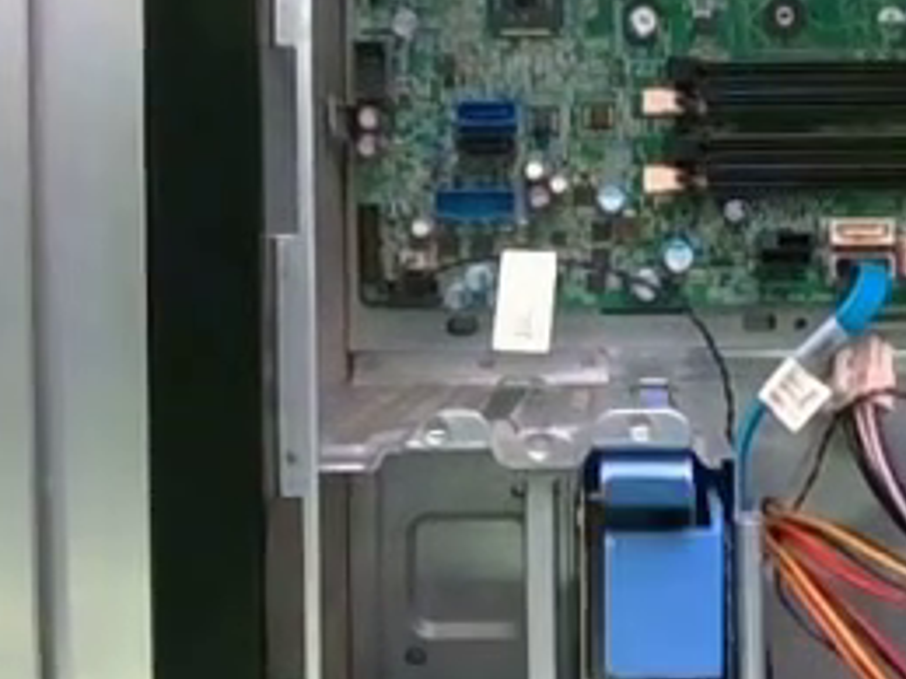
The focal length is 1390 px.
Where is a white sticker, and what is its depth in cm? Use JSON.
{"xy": [522, 271], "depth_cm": 32.8}
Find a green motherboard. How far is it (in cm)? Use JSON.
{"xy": [708, 40], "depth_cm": 38.3}
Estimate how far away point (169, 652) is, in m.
0.227
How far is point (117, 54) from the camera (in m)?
0.404
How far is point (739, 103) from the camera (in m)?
0.378
